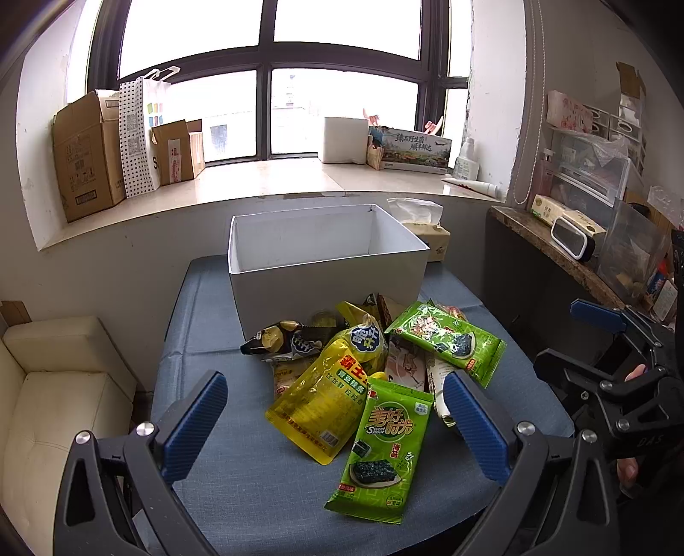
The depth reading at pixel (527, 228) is 56.1 centimeters.
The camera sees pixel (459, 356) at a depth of 27.3 centimeters.
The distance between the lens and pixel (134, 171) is 57.0 centimeters.
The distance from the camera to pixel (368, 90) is 87.6 centimeters.
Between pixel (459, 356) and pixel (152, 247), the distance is 65.4 centimeters.
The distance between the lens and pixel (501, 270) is 87.5 centimeters.
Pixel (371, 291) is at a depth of 38.8 centimeters.
